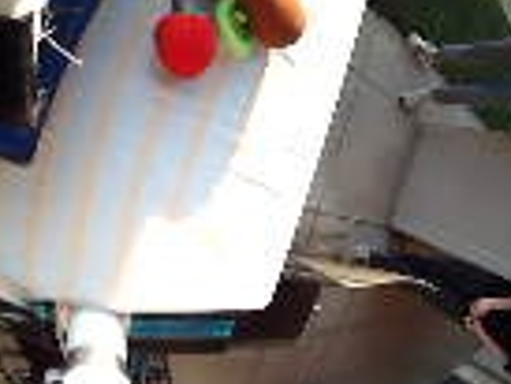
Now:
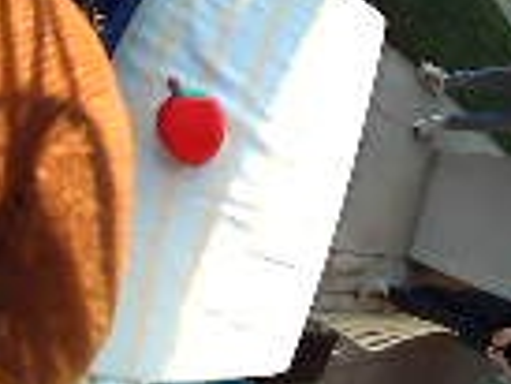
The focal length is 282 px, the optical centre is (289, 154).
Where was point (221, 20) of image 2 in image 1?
out of view
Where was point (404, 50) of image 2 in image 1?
[393, 19]
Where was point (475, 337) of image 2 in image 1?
[453, 307]
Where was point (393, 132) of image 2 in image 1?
[378, 102]
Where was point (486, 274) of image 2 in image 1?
[465, 244]
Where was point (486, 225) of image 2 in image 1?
[467, 196]
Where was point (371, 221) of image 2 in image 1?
[353, 187]
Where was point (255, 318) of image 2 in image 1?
[236, 243]
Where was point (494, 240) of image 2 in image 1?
[473, 211]
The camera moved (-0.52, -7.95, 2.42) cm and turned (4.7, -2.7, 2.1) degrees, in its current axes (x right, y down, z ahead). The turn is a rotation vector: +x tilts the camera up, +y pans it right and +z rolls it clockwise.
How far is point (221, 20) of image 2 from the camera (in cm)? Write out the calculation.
In image 1: out of view, so can't triangulate
Depth by eye: about 36.2 cm
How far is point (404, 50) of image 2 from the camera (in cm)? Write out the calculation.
In image 1: (393, 19)
Lens distortion: too large to triangulate
Depth by eye: about 159.9 cm
